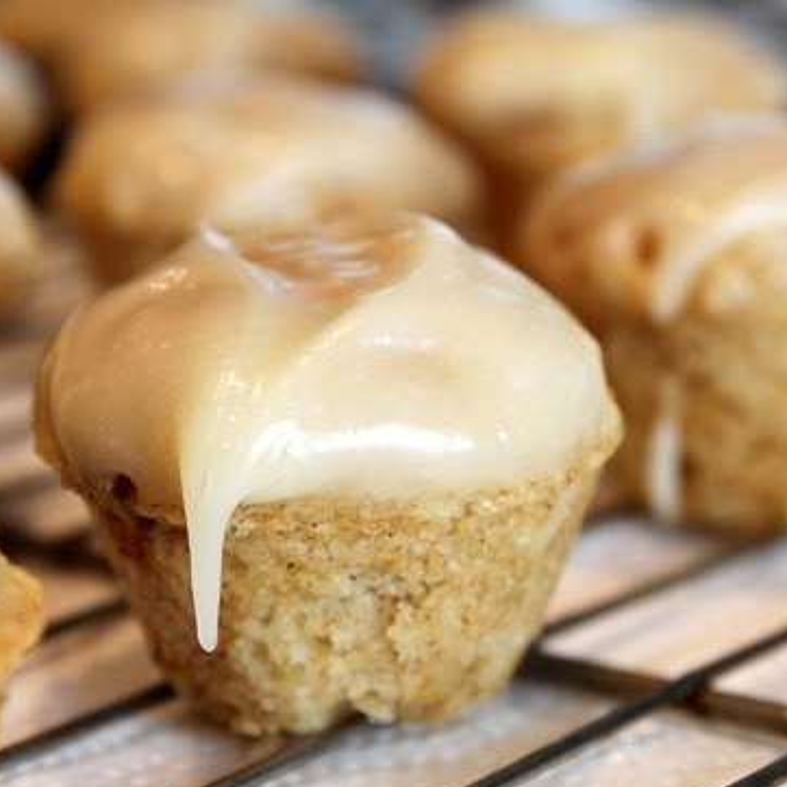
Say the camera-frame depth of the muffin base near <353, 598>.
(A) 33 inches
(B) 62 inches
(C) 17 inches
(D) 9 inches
(D)
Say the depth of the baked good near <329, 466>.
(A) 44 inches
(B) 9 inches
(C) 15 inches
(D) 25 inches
(B)
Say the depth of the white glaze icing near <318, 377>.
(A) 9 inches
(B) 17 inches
(A)
